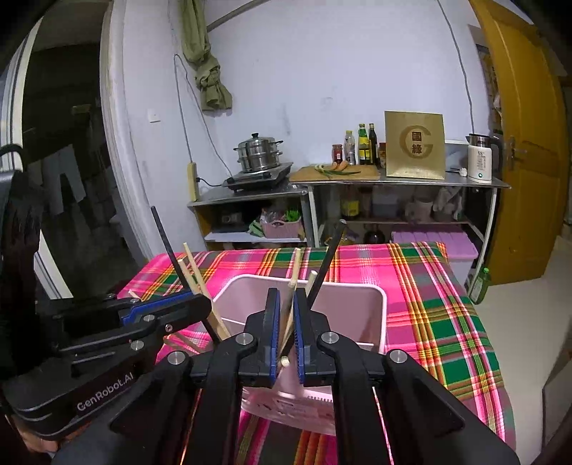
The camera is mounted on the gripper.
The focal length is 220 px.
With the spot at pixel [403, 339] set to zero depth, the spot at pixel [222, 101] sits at one thousand forty-seven millimetres.
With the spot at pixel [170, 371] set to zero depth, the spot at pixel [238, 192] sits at one thousand one hundred thirty millimetres.
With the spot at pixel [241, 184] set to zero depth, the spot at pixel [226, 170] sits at four hundred thirty-nine millimetres.
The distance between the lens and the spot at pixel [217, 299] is one hundred ninety-four millimetres.
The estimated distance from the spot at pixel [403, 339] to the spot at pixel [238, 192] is one thousand one hundred two millimetres.
